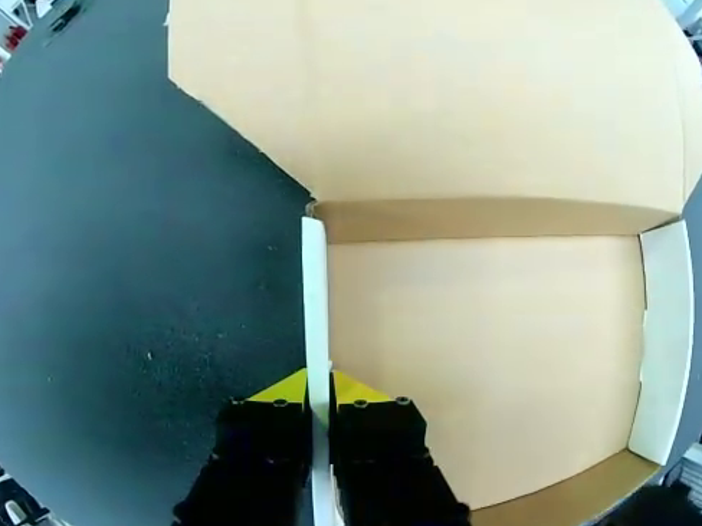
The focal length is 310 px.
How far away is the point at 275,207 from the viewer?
4.71 inches

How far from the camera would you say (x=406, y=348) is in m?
0.113

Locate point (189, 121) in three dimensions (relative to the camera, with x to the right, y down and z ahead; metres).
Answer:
(-0.080, -0.072, 0.125)

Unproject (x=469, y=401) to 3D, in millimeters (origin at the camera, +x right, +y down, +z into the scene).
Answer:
(50, 57, 110)

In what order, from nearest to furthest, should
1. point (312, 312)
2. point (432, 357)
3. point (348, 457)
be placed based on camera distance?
point (348, 457) < point (312, 312) < point (432, 357)

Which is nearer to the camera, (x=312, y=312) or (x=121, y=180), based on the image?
(x=312, y=312)

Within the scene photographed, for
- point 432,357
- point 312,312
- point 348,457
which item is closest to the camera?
point 348,457

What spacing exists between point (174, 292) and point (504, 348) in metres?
0.143

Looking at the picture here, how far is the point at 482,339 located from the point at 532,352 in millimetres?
28

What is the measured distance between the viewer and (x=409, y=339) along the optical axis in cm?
11.3

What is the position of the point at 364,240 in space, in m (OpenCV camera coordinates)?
(0.005, -0.009, 0.117)

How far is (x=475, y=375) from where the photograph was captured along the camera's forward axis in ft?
0.365

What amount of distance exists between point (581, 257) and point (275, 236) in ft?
0.470

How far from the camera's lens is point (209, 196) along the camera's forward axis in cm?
12.0

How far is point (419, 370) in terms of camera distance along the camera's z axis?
0.112 meters

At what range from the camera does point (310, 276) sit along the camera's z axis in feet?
0.292

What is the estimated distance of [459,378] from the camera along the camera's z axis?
4.38 inches

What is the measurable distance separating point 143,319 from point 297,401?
87 millimetres

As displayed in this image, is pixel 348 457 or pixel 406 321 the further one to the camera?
pixel 406 321

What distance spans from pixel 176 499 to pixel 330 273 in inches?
5.82

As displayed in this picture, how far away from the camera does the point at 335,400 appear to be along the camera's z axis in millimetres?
84

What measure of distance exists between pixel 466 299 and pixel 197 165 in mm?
131
